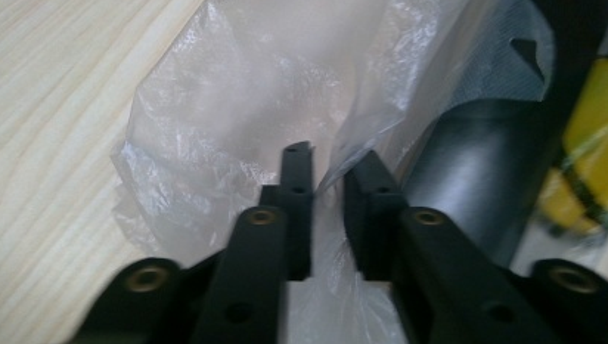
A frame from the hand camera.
Comparing how far the grey box at (x=478, y=170) and the surface at (x=96, y=223) are from the camera, the farther is the surface at (x=96, y=223).
The 3D distance between the surface at (x=177, y=80) and the grey box at (x=478, y=170) comes to 15 centimeters.
The camera is separated from the surface at (x=431, y=197) by 10 centimeters.
The image puts the surface at (x=127, y=99) at a depth of 16 centimeters.
The range from the camera to the surface at (x=279, y=8) is 17 centimeters.
